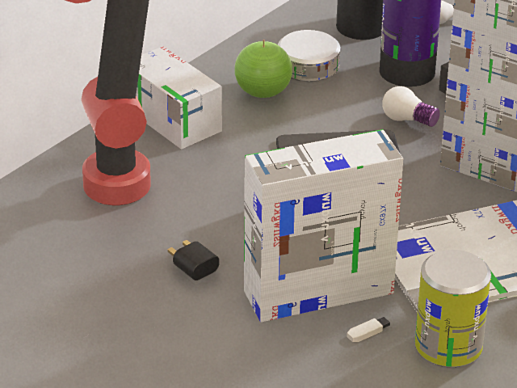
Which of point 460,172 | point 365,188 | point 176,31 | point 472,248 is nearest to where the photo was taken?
point 365,188

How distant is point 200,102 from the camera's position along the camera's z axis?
7.215ft

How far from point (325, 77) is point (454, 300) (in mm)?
594

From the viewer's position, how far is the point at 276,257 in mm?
1900

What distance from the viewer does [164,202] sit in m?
2.127

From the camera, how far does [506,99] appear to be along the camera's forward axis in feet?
6.845

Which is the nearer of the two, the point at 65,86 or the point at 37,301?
the point at 37,301

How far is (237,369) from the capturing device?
1885 millimetres

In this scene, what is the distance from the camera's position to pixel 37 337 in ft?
6.311

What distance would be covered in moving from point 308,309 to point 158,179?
31.1 centimetres

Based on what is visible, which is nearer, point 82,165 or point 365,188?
point 365,188

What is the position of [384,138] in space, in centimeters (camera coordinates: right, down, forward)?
(13.8, -6.0, 190.7)

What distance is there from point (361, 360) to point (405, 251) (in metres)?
0.189

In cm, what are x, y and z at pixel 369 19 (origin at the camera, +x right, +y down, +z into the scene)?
(15.4, -24.1, 242.0)

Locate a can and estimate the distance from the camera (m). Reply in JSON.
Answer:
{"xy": [452, 308], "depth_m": 1.837}

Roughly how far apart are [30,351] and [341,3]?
76.9cm

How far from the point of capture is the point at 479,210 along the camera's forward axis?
210.5 centimetres

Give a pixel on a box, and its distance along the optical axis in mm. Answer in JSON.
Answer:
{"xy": [178, 99], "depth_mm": 2185}

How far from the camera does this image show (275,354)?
190.5 cm
